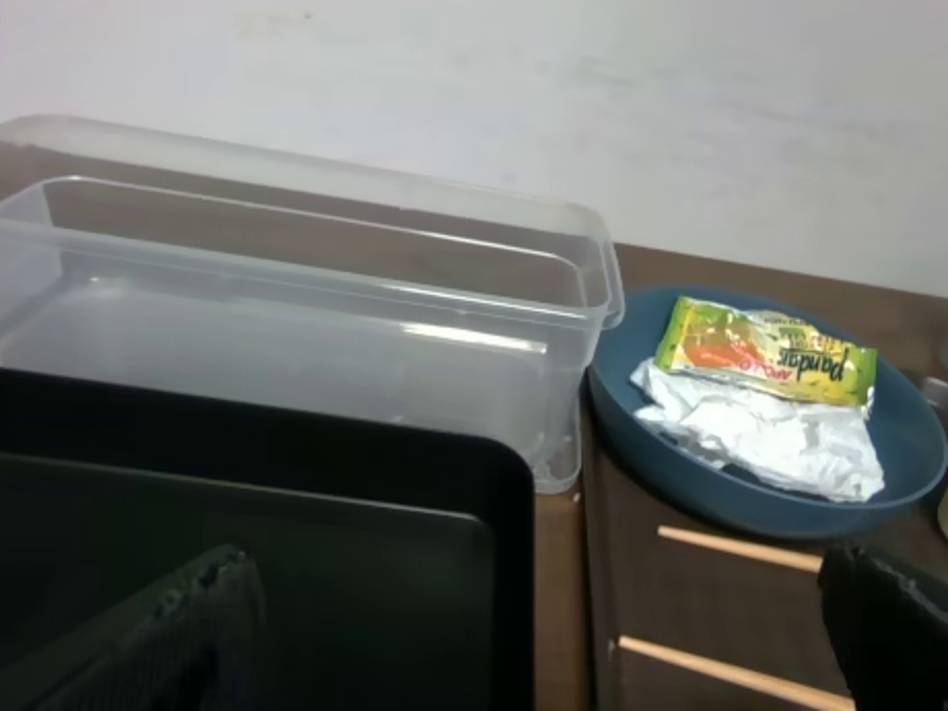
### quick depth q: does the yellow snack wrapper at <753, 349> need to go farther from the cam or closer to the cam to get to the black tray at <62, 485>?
closer

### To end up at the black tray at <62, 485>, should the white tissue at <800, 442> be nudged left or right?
left

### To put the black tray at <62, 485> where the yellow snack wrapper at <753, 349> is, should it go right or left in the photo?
right

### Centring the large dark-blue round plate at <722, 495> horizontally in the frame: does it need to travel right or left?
left

